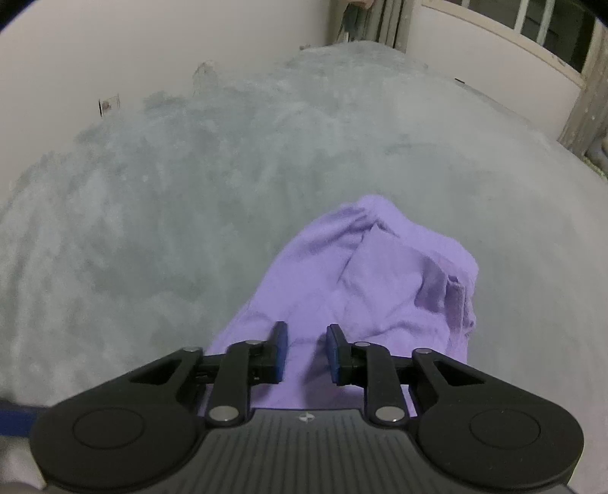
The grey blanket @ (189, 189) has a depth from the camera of 0.239m.
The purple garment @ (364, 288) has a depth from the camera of 0.179m.
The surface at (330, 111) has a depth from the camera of 0.388m.
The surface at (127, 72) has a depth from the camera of 0.776m.
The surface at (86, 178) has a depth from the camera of 0.230m.
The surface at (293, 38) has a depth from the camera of 1.506m.
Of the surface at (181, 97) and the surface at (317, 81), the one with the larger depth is the surface at (317, 81).
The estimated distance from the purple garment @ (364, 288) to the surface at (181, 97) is 0.410m.
